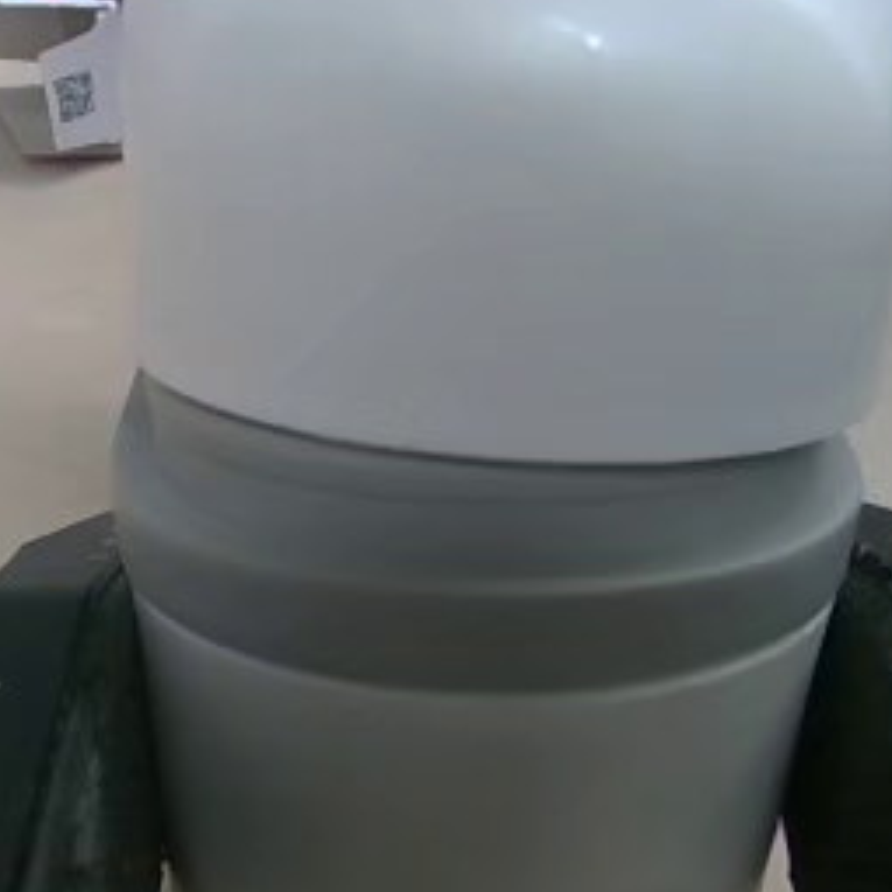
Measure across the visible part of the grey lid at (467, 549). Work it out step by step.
Real span ~ 3.9 cm
Edges: (120, 518), (838, 583)
Span in the image = sqrt((838 - 120)**2 + (583 - 518)**2) = 721 px
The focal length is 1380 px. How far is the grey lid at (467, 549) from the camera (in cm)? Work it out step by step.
Distance = focal length * real span / span in the image = 1380 * 3.9 / 721 = 7.5 cm
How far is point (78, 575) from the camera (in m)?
0.080
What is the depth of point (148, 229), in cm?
7.1
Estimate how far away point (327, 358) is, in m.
0.065
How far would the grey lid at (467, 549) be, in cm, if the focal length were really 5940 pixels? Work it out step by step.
Distance = focal length * real span / span in the image = 5940 * 3.9 / 721 = 32.1 cm
